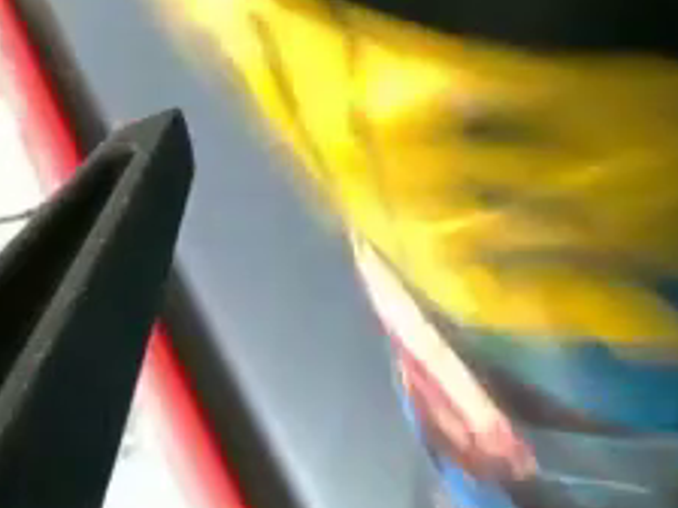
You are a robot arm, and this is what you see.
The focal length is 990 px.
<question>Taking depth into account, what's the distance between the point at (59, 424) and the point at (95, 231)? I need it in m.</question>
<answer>0.020 m</answer>
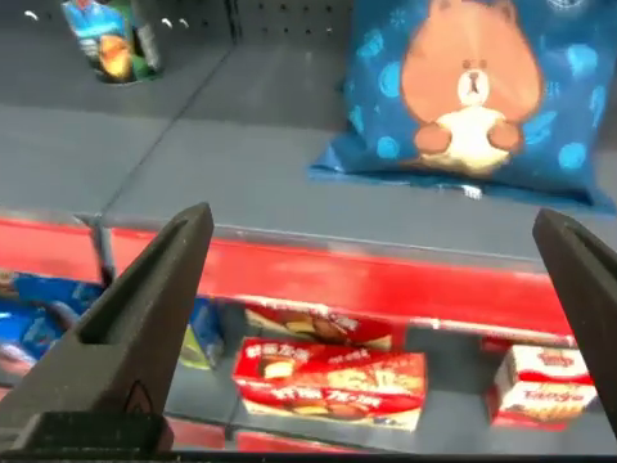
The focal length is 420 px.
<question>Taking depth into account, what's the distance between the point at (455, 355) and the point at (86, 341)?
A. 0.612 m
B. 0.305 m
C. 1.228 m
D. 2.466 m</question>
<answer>A.</answer>
